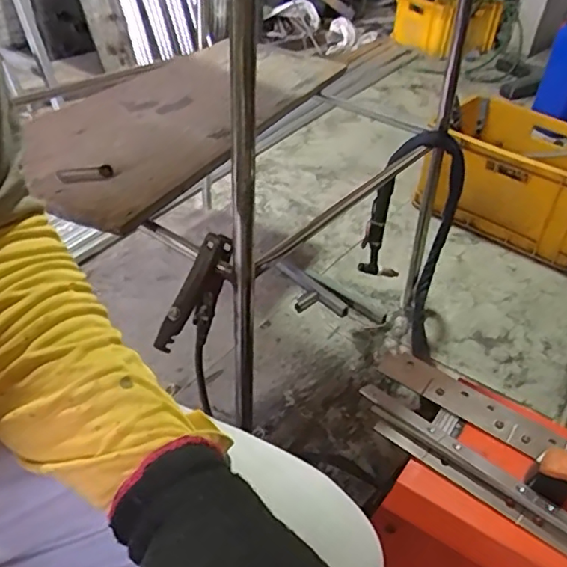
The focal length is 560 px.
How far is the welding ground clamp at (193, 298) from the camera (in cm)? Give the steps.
Opposite edges: (226, 236), (168, 352)
True span ≈ 16.0 cm
Span in the image = sqrt((226 - 168)^2 + (352 - 236)^2) = 130 px
Distance = focal length * true span / span in the image = 560 * 16.0 / 130 = 68.9 cm
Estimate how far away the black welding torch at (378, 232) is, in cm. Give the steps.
Opposite edges: (392, 178), (396, 277)
True span ≈ 20.0 cm
Span in the image = sqrt((396 - 392)^2 + (277 - 178)^2) = 99 px
Distance = focal length * true span / span in the image = 560 * 20.0 / 99 = 113.1 cm
